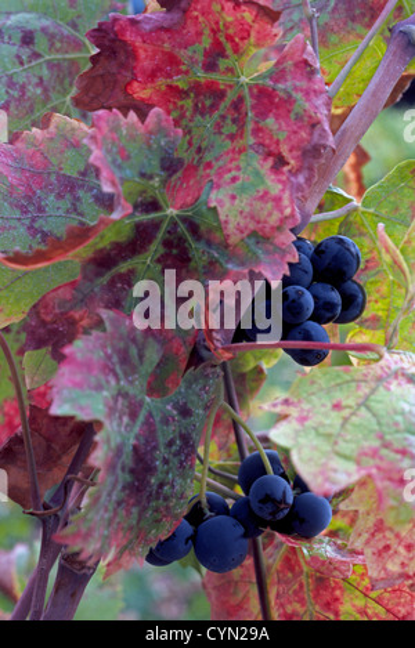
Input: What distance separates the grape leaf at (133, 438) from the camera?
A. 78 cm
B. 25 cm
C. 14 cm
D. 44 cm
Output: B. 25 cm
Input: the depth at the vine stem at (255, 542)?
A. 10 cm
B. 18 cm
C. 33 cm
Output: C. 33 cm
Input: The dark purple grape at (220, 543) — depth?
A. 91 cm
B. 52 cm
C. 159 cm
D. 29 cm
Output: D. 29 cm
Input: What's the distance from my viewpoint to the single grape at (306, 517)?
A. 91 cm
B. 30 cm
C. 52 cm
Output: B. 30 cm
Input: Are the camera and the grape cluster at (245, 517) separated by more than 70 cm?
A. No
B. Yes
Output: A. No
